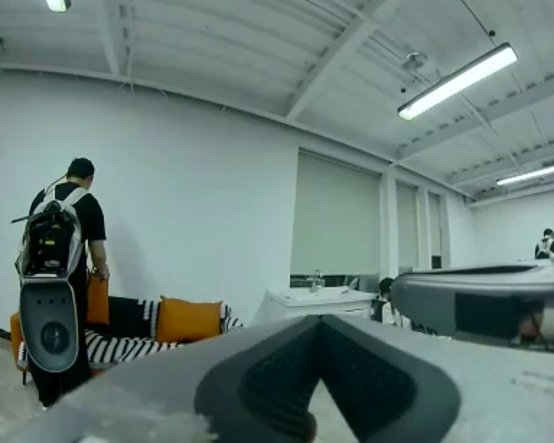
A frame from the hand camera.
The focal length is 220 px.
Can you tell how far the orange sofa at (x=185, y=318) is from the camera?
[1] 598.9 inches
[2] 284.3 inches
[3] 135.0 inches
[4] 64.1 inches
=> 4
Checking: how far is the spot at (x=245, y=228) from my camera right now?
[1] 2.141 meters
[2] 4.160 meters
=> 1
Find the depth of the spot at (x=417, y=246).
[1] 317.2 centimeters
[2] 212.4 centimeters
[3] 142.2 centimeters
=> 1
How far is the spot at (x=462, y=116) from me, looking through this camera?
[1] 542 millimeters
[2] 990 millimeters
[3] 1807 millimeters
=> 3
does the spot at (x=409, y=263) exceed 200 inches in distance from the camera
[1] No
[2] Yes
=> 1
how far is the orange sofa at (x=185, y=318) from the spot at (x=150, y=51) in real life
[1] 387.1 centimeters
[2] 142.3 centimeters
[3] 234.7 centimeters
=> 3
